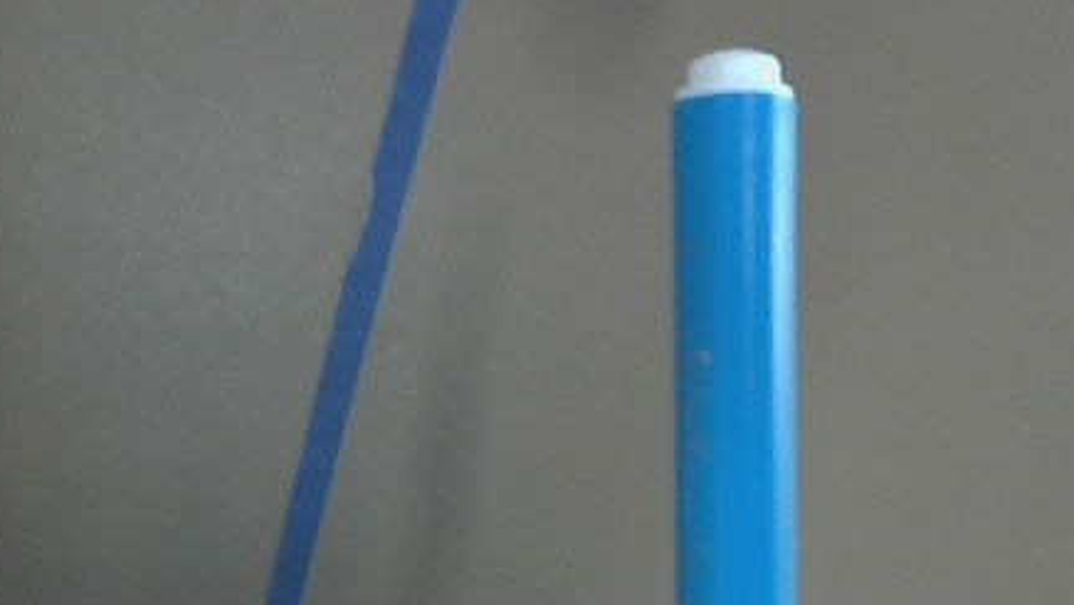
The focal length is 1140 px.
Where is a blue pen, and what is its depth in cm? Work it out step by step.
Pixel: (736, 107)
Edge pixels: (677, 466), (793, 466)
Size in pixels = 793 − 677 = 116 px
Real size ≈ 1.3 cm
Depth = focal length × real size ÷ size in pixels = 1140 × 1.3 ÷ 116 = 12.8 cm
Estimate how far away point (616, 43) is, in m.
0.286
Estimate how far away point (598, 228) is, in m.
0.309
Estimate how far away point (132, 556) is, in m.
0.319
